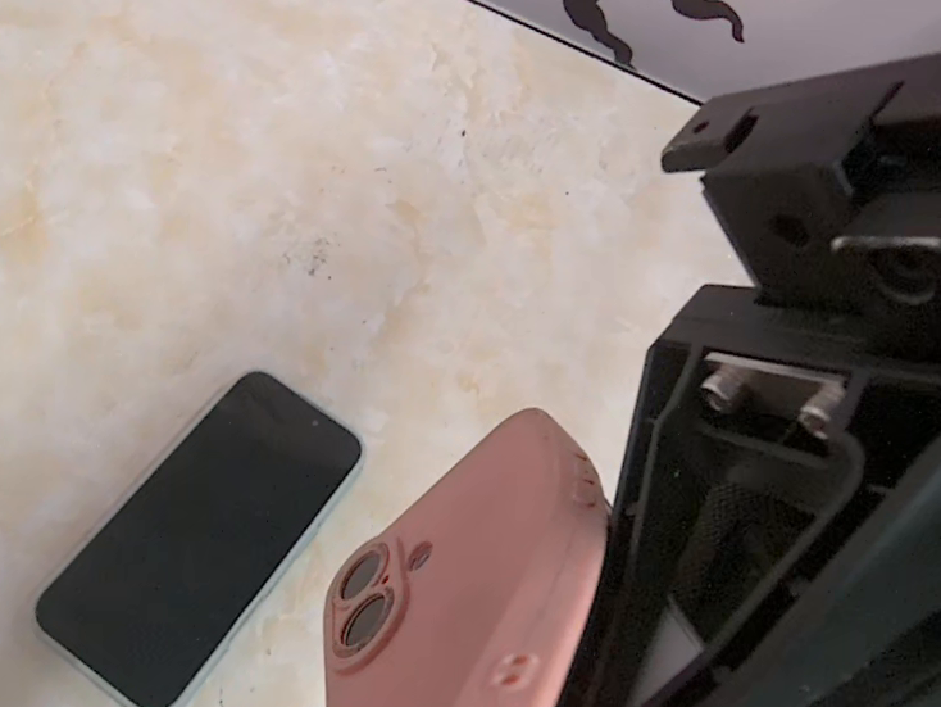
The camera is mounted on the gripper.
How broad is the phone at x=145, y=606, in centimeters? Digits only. 7.3
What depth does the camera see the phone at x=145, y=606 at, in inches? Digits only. 14.0
